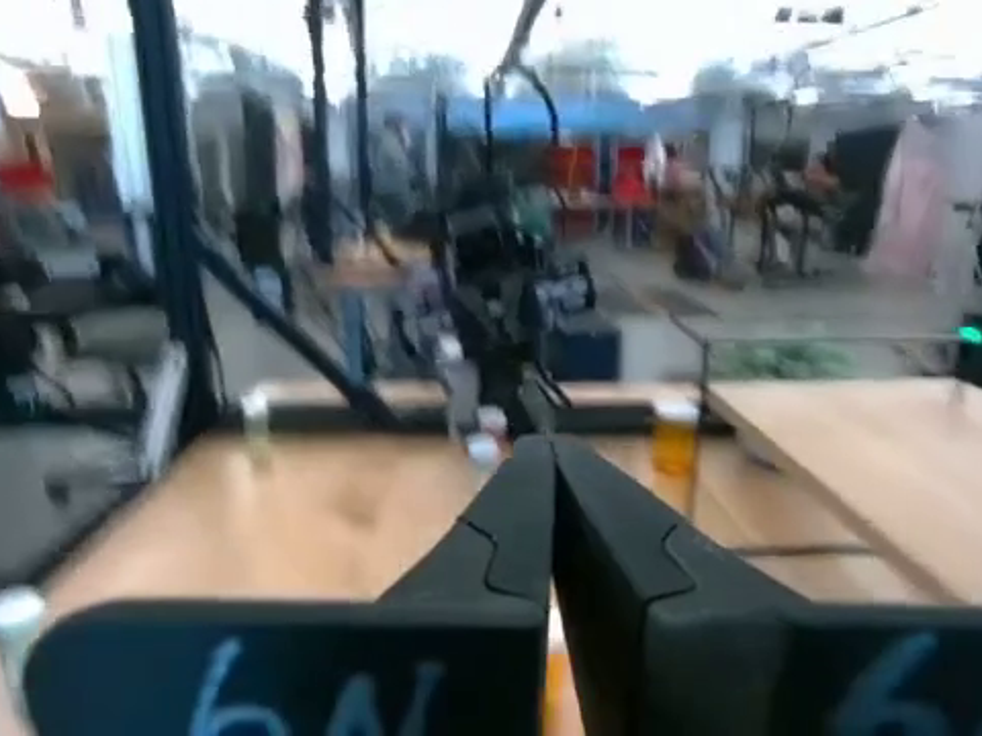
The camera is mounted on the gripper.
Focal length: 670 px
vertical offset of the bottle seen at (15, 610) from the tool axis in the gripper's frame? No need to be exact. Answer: Go 20 centimeters down.
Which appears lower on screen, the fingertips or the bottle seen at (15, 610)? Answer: In the frame, the bottle seen at (15, 610) appears lower than the fingertips.
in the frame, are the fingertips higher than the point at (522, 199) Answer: No.
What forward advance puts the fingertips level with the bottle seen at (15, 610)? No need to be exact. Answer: Close to 20 centimeters.
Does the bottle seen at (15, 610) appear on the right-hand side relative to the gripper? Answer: No
